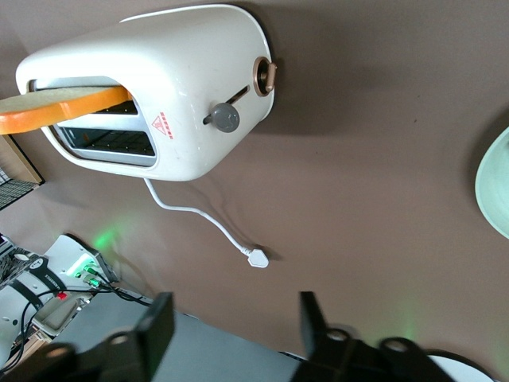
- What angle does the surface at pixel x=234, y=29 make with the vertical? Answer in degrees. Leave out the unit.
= 2
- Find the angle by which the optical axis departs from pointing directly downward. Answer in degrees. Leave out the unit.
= 47
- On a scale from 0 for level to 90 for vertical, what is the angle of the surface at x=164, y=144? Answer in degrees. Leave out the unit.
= 3
